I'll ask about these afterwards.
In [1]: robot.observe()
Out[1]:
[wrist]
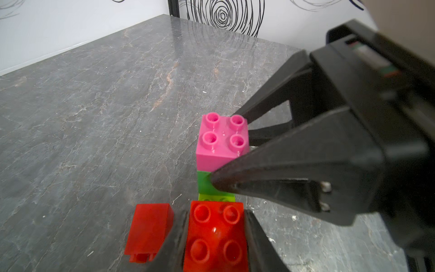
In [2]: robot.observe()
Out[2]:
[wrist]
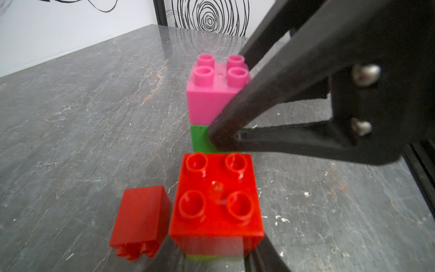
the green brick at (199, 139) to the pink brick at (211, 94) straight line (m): 0.027
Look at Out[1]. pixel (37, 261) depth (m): 0.144
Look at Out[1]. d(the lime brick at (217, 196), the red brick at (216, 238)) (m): 0.038
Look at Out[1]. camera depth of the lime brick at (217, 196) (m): 0.117
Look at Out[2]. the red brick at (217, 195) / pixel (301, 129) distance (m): 0.051
